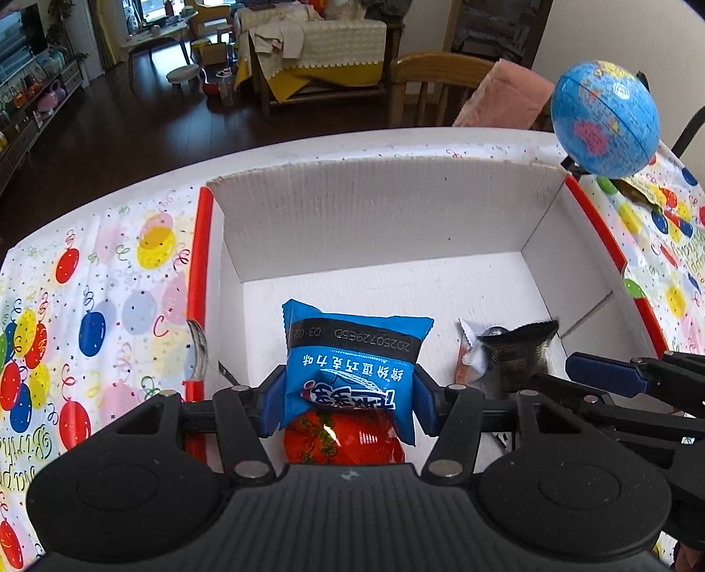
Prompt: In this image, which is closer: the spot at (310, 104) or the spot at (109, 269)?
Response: the spot at (109, 269)

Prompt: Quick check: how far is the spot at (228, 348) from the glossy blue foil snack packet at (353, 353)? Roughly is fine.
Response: about 9 centimetres

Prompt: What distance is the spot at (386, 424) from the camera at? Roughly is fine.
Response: about 16 centimetres

